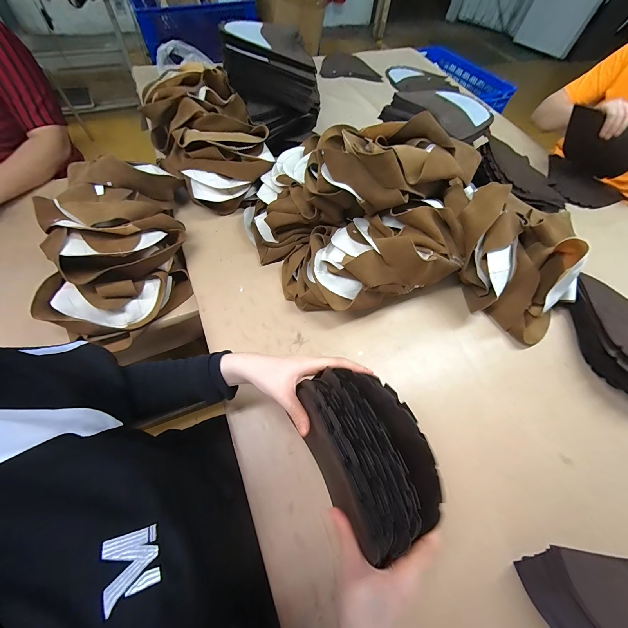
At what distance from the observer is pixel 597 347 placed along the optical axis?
1.626ft

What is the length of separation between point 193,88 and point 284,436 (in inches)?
27.64

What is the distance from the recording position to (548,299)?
1.646ft

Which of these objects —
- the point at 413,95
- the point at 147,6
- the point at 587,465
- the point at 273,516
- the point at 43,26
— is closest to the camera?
the point at 273,516

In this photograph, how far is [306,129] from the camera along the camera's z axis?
2.464 ft

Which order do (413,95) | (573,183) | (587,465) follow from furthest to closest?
(573,183) > (413,95) > (587,465)

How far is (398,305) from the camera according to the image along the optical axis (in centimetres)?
56.8

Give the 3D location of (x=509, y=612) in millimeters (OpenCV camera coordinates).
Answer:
(239, 365, 341)

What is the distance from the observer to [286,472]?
40.6cm

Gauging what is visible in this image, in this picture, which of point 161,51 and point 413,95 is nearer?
point 413,95

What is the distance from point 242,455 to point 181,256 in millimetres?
428

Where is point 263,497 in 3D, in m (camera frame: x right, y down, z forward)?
(-0.071, 0.258, 0.391)

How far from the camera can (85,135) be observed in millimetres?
1767

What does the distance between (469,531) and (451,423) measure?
0.144 metres

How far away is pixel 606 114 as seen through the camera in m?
0.688

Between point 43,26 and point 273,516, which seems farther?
point 43,26

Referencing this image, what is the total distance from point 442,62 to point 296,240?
151.1 centimetres

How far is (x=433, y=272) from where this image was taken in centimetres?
52.6

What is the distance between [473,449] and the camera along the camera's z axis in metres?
0.444

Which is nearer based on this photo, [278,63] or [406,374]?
[406,374]

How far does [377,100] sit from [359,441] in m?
1.150

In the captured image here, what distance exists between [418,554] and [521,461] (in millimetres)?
294

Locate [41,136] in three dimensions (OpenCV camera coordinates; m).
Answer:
(-0.645, -0.420, 0.659)
